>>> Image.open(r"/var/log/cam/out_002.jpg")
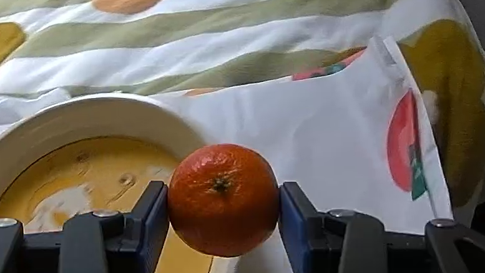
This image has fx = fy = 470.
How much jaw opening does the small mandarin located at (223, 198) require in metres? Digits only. 0.031
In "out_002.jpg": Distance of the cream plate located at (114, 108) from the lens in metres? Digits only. 0.324
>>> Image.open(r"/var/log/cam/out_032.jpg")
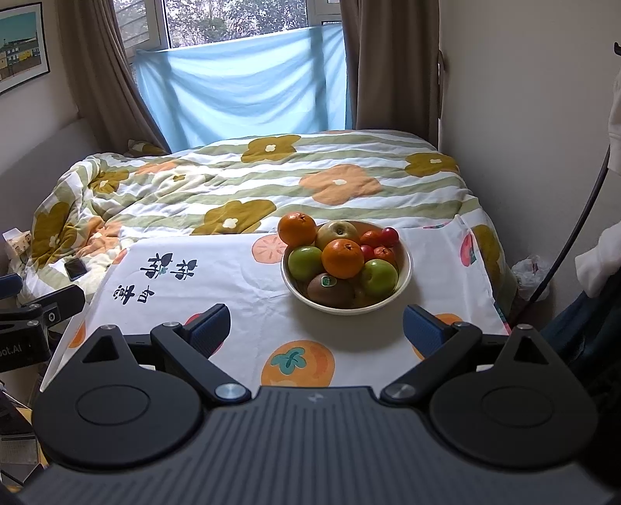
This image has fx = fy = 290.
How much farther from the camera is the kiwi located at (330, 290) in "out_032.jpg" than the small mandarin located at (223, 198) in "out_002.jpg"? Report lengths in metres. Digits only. 0.263
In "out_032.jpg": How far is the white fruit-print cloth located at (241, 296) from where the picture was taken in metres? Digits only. 0.440
